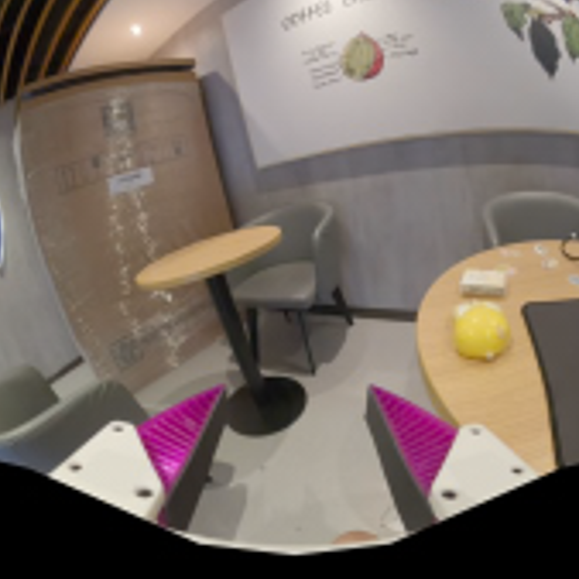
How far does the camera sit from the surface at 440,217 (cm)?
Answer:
131.7 cm.
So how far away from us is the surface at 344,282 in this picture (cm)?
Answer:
182.7 cm.
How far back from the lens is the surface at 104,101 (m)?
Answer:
1.178 m.
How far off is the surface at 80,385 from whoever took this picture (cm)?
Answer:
210.6 cm.
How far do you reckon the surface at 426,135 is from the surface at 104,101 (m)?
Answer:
1.715 m.
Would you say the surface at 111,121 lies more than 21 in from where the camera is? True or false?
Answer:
True.
